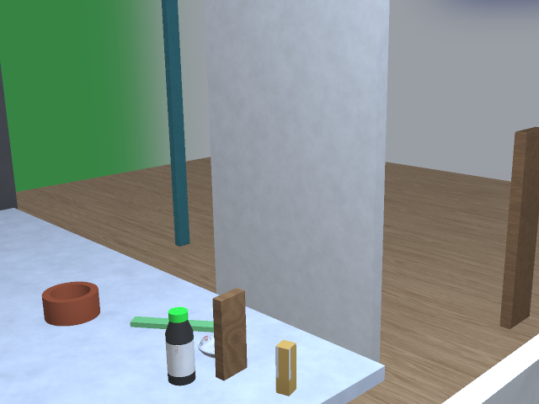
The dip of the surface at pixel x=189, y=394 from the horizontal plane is 0 degrees.
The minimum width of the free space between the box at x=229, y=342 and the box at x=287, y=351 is 0.081 m.
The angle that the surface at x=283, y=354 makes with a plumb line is 0 degrees.
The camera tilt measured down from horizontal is 15 degrees.
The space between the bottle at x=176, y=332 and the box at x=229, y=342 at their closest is 0.032 m.
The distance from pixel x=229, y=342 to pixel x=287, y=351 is 0.107 m.
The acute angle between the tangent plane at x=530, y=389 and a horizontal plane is 90 degrees.
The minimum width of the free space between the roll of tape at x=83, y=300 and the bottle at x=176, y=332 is 0.277 m.
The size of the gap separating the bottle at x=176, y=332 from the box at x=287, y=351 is 0.134 m.
